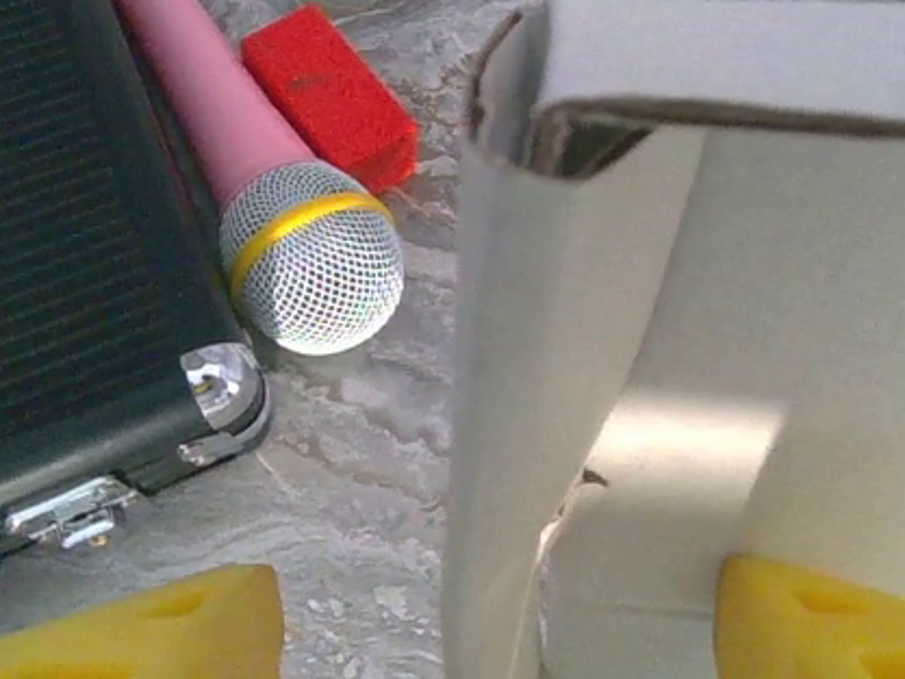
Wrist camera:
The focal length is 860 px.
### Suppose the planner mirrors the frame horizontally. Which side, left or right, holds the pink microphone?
right

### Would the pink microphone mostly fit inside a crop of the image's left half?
yes

